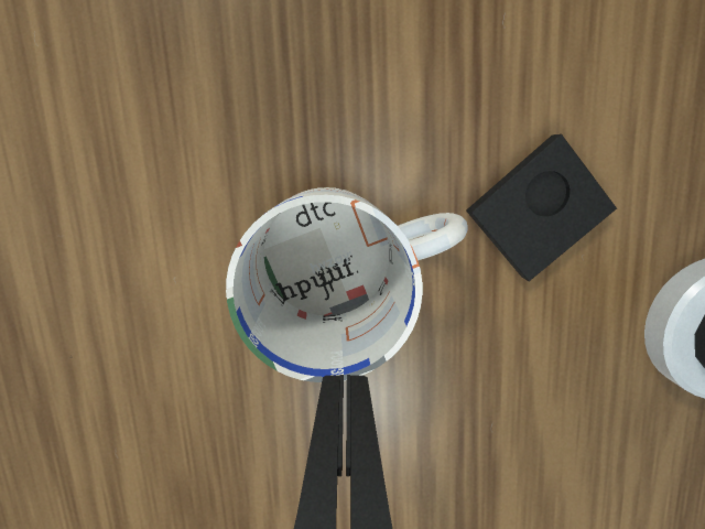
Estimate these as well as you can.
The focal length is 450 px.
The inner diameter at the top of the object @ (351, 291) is 0.08 meters.
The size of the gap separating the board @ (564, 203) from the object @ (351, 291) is 0.02 meters.
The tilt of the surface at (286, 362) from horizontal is 89 degrees.
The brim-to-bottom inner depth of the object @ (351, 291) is 0.07 meters.
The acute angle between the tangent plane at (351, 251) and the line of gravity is 90 degrees.
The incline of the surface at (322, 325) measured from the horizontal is 88 degrees.
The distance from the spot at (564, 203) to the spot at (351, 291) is 0.13 meters.
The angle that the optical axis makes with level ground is 76 degrees.
